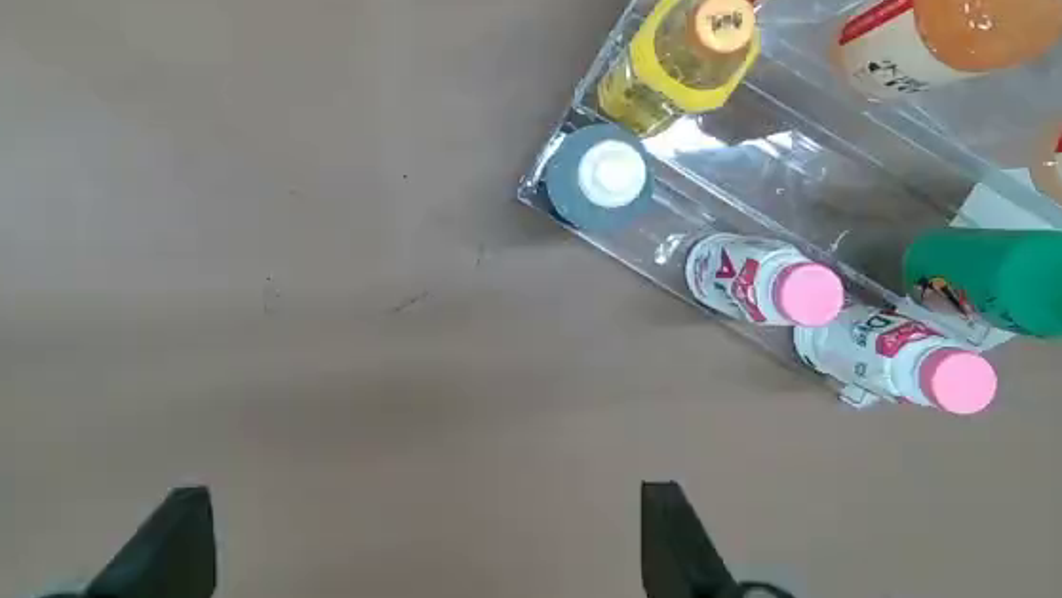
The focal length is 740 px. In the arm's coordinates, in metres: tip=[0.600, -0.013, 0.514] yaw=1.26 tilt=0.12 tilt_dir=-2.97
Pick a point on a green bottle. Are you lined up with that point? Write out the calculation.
Green bottle: pixel (1007, 277)
Going straight down, the gripper lands at: (499, 287)
Offset right in the picture ~ 0.310 m
Offset up in the picture ~ 0.021 m
Picture right, in the arm's axes = (cos(yaw), sin(yaw)) = (cos(1.26), sin(1.26)) = (0.306, 0.952)
Picture up, in the arm's axes = (-sin(yaw), cos(yaw)) = (-0.952, 0.306)
Move = offset right * picture right + offset up * picture up = 0.310 * (0.306, 0.952) + 0.021 * (-0.952, 0.306) = (0.075, 0.302) m
Goal = tip + move = (0.600, -0.013) + (0.075, 0.302) = (0.675, 0.289) m
Distance to move = sqrt(0.075**2 + 0.302**2) = 0.311 m
Lined up (within 0.02 m)? 0.311 >= 0.02, so no
